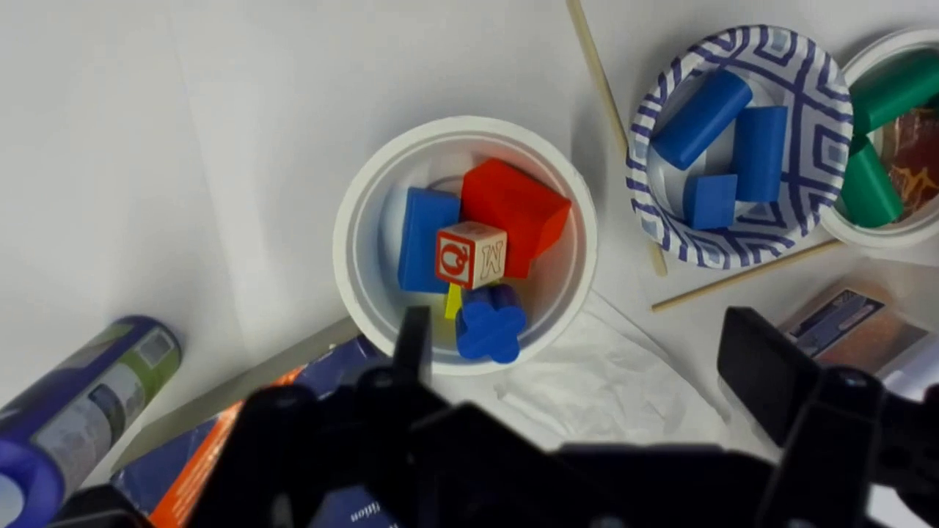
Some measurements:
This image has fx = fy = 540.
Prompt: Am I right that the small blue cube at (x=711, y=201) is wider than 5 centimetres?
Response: no

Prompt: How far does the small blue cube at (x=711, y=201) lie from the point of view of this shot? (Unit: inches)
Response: 14.7 inches

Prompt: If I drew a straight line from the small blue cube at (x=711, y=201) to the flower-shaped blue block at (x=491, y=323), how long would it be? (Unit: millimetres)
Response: 185 millimetres

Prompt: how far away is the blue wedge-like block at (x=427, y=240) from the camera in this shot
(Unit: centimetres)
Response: 34.1 centimetres

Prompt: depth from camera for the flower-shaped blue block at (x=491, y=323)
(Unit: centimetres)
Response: 30.9 centimetres

